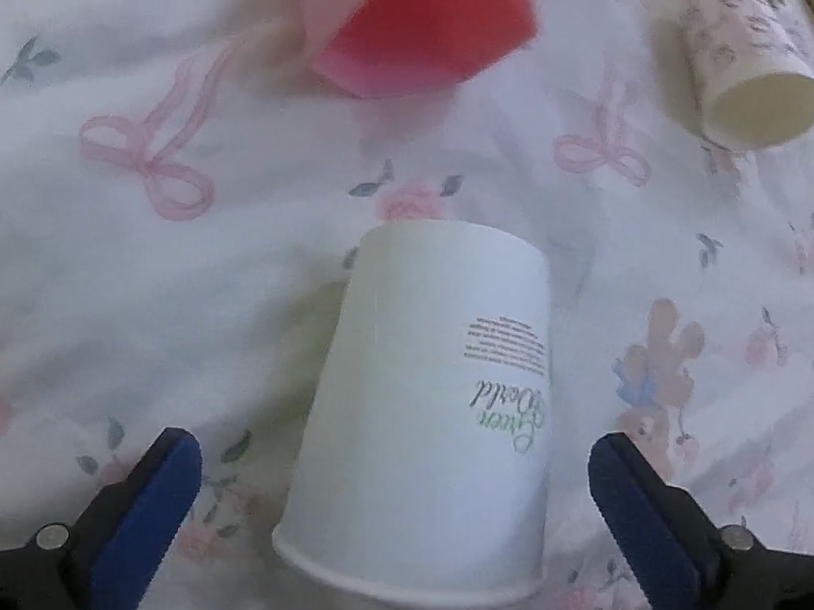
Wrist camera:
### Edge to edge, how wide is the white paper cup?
approx. 2.2 in

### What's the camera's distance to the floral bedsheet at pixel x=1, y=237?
approx. 4.2 in

